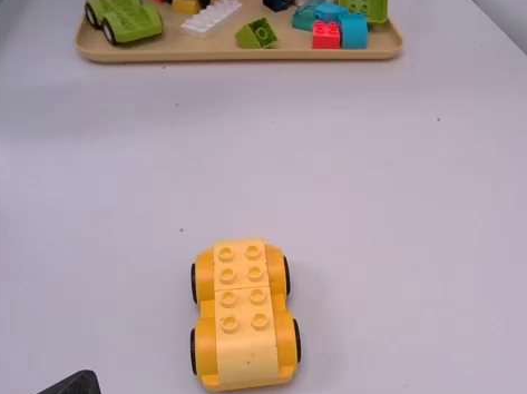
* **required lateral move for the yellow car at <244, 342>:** left
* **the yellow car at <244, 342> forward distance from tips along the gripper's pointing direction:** 0.112 m
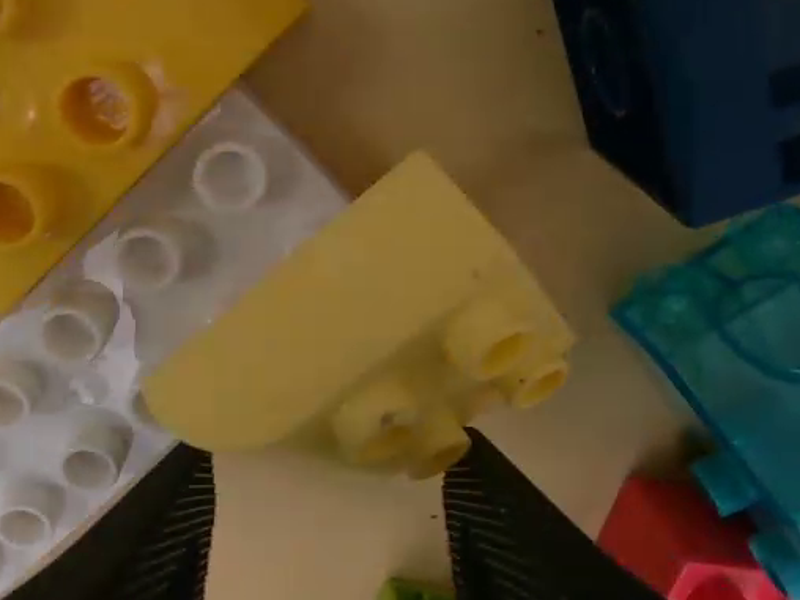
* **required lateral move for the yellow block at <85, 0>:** left
